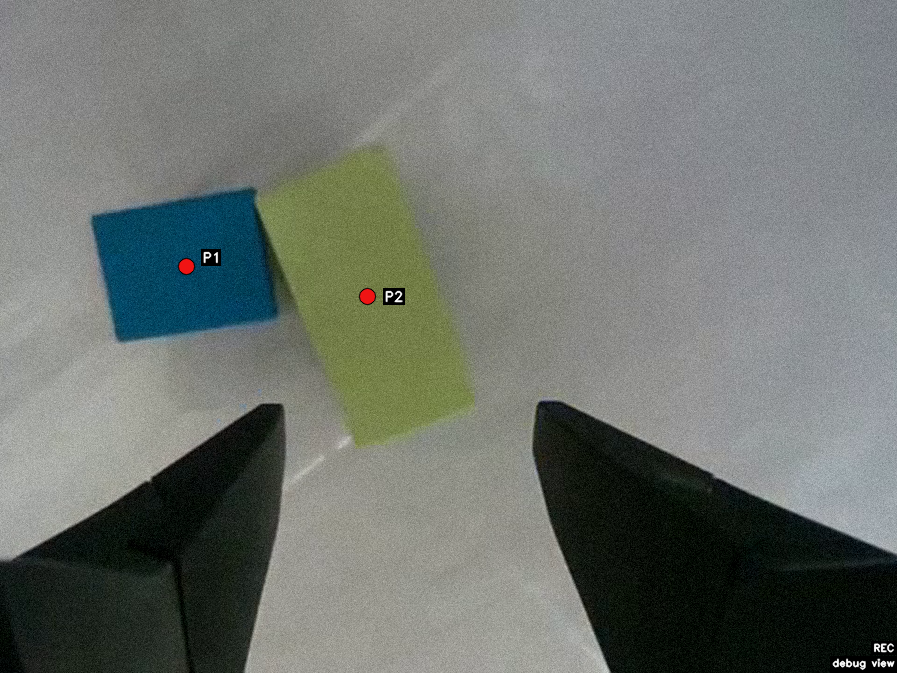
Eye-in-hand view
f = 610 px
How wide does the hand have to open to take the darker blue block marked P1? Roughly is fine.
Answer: Close to 37 mm.
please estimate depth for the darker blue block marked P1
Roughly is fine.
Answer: Maybe 132 mm.
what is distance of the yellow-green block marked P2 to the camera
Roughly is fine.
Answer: Somewhere near 131 mm.
